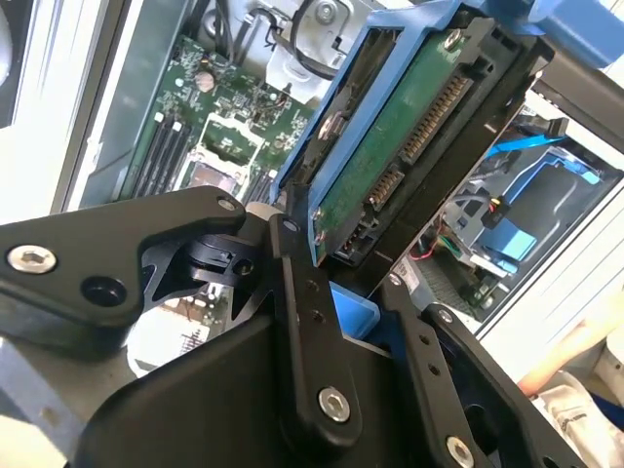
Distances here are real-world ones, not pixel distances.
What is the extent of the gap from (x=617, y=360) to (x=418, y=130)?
1.41m

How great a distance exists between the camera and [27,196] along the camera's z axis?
49.5 centimetres

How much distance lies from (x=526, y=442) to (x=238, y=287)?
8.1cm

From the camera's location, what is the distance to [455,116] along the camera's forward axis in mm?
102

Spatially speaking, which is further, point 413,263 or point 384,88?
point 413,263

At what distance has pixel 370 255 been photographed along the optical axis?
11.8cm

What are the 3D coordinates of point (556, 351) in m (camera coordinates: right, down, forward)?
(0.506, 0.245, 0.787)

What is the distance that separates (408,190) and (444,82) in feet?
0.10

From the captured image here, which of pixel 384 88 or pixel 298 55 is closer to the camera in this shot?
pixel 384 88

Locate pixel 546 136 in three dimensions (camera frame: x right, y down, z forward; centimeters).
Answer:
(17.8, -7.3, 28.9)

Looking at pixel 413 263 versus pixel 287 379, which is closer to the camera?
pixel 287 379

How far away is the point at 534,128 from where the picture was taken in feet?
1.04

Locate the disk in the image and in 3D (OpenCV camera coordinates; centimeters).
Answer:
(409, 136), at (2.8, -2.7, 10.8)

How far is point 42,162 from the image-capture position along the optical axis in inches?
18.86

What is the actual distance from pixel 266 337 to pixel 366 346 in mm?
28

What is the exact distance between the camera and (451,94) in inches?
4.00

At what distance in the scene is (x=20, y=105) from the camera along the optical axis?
17.67 inches

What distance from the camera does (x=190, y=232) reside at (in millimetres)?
96
